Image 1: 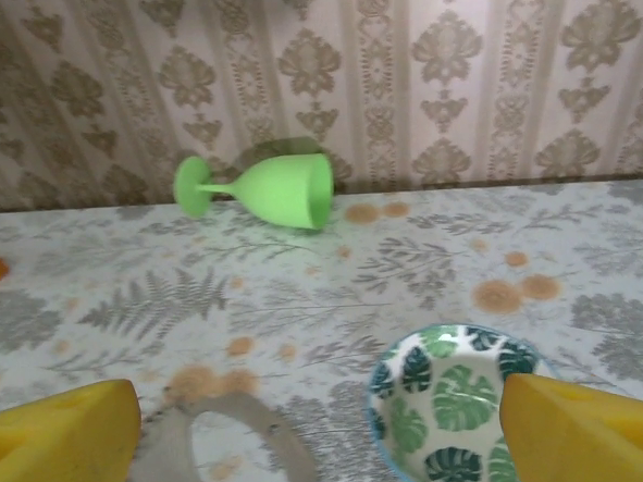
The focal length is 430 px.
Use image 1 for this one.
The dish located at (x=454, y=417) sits 300mm from the camera.
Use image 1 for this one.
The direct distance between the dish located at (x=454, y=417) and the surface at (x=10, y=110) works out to 613mm.
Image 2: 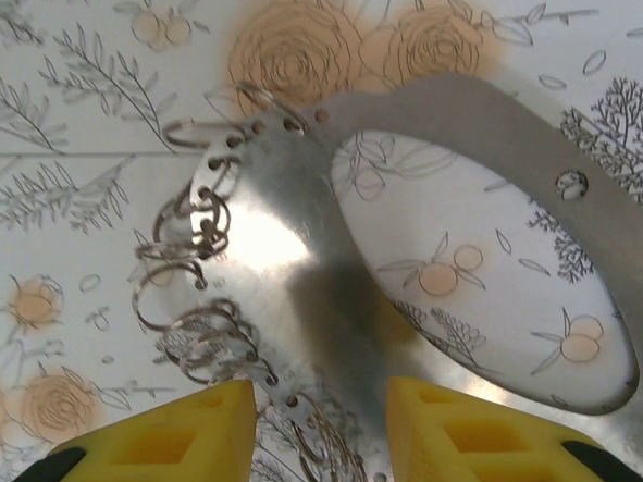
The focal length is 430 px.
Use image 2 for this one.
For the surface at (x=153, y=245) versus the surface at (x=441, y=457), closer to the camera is the surface at (x=441, y=457).
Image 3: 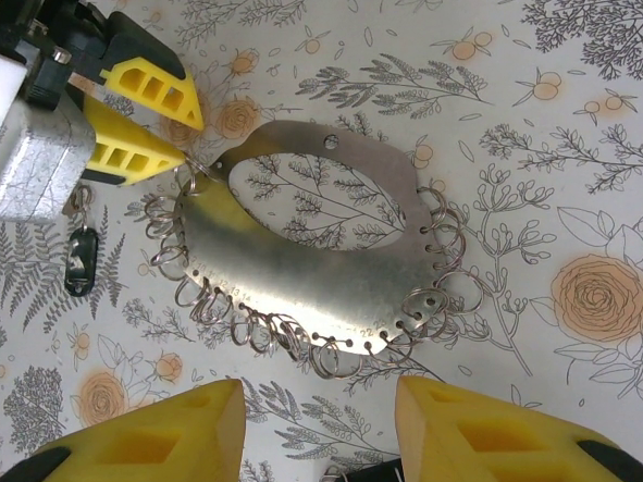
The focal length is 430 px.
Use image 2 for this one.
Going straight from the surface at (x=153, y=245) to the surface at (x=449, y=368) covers 103mm.
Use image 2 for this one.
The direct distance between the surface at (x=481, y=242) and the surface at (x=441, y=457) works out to 81mm.
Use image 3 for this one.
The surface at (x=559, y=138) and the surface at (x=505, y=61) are 50mm apart.
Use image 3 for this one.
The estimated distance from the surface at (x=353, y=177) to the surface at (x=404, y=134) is 37mm.
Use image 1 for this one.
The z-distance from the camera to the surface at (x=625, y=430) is 72mm.
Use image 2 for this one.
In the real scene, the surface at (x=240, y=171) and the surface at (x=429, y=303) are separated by 72mm, point to point.
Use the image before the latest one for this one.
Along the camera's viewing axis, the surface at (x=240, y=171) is 133mm out.
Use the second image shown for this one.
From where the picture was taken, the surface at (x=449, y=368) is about 134mm away.
